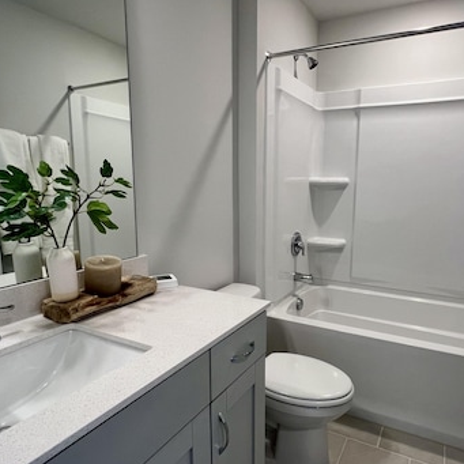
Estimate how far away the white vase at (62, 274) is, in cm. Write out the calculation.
Opposite edges: (59, 247), (66, 301)
Actual size ≈ 16.9 cm
Size in pixels = √((66 − 59)² + (301 − 247)²) = 54 px
Focal length ≈ 350 px
Distance = focal length × actual size ÷ size in pixels = 350 × 16.9 ÷ 54 = 109.5 cm
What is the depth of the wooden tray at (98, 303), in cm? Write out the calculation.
Opposite edges: (42, 314), (157, 285)
Actual size ≈ 37.3 cm
Size in pixels = √((157 − 42)² + (314 − 285)²) = 119 px
Distance = focal length × actual size ÷ size in pixels = 350 × 37.3 ÷ 119 = 109.7 cm
